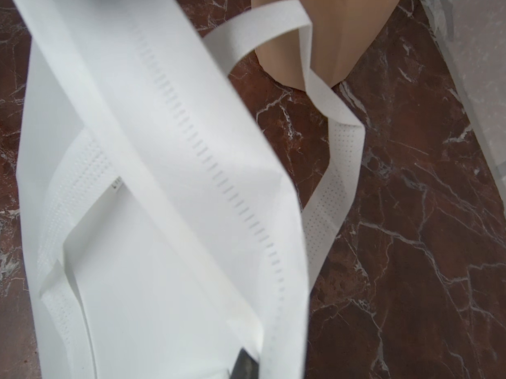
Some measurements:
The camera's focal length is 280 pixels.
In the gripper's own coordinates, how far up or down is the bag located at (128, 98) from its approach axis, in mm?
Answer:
Move the gripper 78 millimeters up.
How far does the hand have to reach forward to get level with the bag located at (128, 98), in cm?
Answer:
Roughly 1.8 centimeters ahead of the tips.
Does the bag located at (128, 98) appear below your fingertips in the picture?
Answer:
No.
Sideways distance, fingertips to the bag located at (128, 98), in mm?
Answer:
Probably 38 millimeters left.
